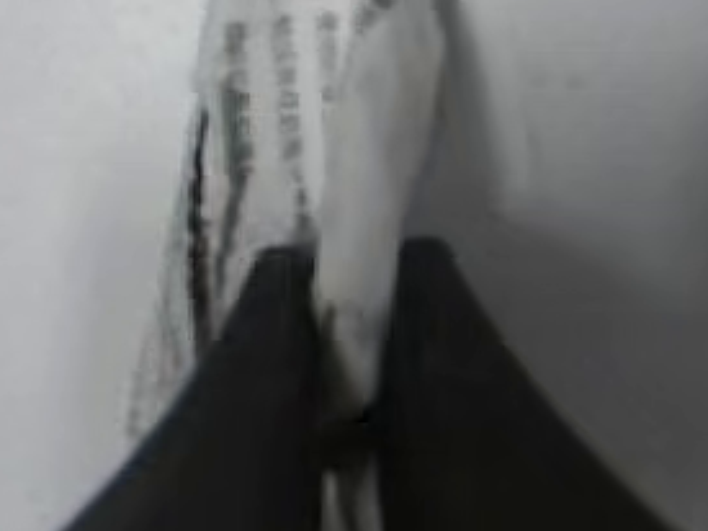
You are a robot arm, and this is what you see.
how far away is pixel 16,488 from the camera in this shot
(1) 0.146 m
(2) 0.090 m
1
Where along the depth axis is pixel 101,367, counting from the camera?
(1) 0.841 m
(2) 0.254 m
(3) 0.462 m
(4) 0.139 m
4
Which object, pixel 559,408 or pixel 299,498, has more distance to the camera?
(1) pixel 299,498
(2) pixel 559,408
2
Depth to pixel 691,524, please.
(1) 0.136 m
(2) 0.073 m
1
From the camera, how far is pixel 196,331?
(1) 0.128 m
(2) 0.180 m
1
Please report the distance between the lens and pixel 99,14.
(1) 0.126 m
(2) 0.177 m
1
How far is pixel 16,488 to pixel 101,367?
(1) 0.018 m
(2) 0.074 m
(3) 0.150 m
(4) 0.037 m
1
